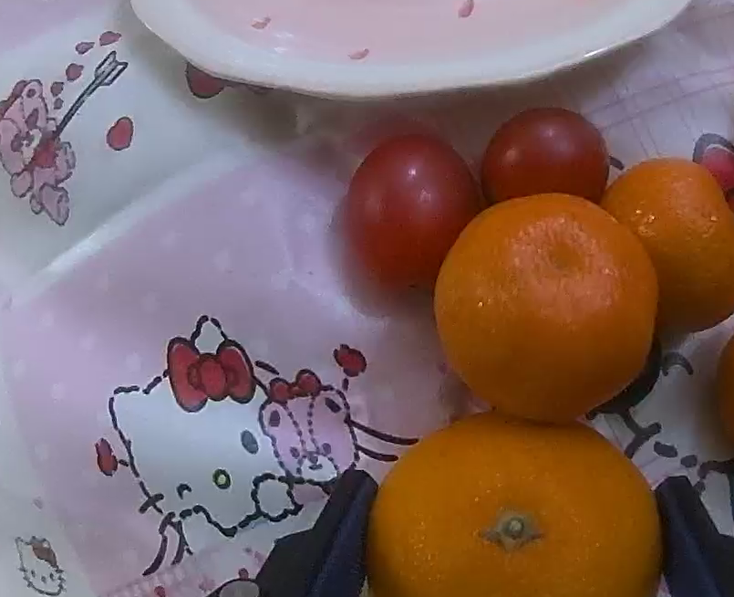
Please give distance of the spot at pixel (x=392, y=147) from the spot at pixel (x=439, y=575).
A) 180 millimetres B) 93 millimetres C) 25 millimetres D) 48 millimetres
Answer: B
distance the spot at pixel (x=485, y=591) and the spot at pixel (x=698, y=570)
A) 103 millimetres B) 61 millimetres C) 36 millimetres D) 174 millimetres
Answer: C
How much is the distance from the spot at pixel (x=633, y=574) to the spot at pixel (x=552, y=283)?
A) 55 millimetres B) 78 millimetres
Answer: A
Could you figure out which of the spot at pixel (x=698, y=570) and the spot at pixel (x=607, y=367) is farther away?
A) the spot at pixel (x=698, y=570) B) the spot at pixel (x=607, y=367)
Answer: B
